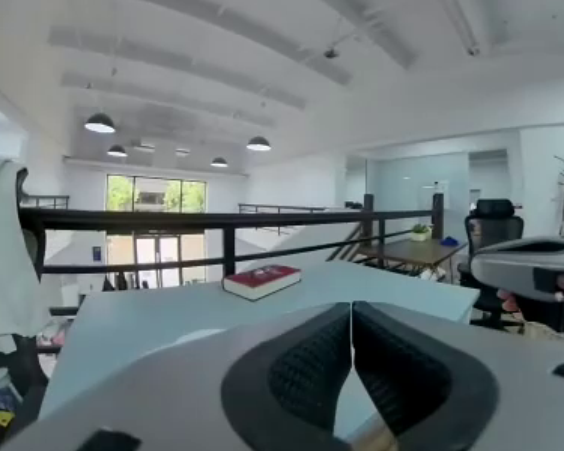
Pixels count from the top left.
[request] Measured from the camera, is the spot at (534, 203) farther than the spot at (154, 304)? Return JSON.
[reply] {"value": true}
[request] Need depth of the spot at (497, 239) from the camera. (in m) Return JSON.
[reply] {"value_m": 1.34}
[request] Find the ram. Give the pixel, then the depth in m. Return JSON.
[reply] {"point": null, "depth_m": null}
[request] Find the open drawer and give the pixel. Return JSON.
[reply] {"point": null}
[request] Give a pixel on a red book, and its distance along the optical axis in m. Return JSON.
[reply] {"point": [265, 278], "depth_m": 0.88}
